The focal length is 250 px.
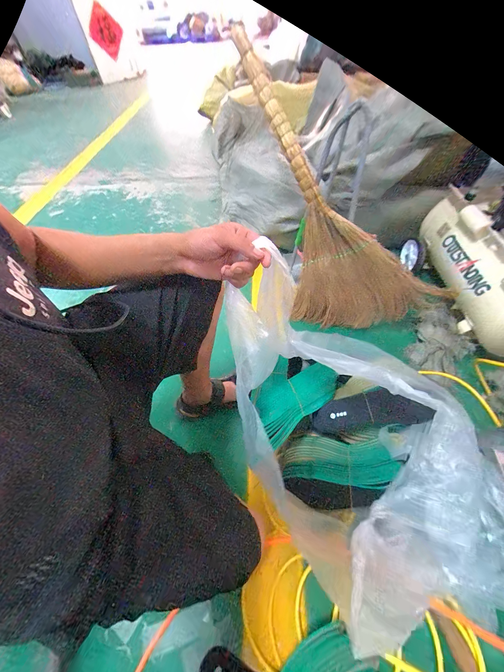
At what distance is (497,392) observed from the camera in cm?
71.4

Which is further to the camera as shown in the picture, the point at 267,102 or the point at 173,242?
the point at 267,102

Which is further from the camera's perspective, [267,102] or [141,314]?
[267,102]

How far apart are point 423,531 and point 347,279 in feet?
2.12

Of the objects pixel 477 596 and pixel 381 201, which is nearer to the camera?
pixel 477 596

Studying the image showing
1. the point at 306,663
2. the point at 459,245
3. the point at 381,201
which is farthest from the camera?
the point at 381,201

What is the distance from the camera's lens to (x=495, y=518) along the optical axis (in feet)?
1.49

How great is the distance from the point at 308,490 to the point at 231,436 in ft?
0.78

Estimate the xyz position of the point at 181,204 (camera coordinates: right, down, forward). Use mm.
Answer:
(-433, -809, 1525)

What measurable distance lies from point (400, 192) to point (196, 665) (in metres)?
1.33

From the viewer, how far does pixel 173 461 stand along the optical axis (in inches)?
17.87

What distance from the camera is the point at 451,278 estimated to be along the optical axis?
79.5 centimetres

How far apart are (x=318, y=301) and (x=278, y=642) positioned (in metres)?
0.83

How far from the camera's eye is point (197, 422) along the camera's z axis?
68.1 centimetres

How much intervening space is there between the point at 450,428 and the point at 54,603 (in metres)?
0.61

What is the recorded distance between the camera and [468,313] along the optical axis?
0.76m

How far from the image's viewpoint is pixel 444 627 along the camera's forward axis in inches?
17.89

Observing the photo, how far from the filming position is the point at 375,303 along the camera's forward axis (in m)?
0.80

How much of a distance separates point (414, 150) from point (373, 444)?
2.763 feet

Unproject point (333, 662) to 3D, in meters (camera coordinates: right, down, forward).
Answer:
(0.132, 0.529, 0.402)

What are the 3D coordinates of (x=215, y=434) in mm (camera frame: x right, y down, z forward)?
(-102, 272, 689)

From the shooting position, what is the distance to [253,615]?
0.49m

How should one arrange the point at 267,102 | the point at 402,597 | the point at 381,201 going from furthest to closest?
the point at 381,201, the point at 267,102, the point at 402,597
